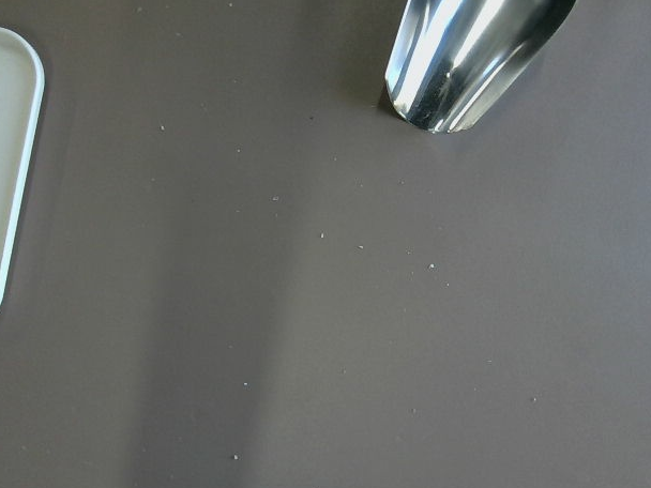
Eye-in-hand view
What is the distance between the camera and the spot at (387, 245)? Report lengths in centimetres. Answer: roughly 35.3 centimetres
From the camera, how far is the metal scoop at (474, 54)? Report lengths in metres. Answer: roughly 0.320 metres
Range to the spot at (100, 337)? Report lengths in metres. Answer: roughly 0.365 metres
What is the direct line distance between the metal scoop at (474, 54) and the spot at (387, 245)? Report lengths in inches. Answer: roughly 5.5 inches
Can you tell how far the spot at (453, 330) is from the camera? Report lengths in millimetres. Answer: roughly 354 millimetres
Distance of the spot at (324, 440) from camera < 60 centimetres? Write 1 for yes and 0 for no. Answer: 1
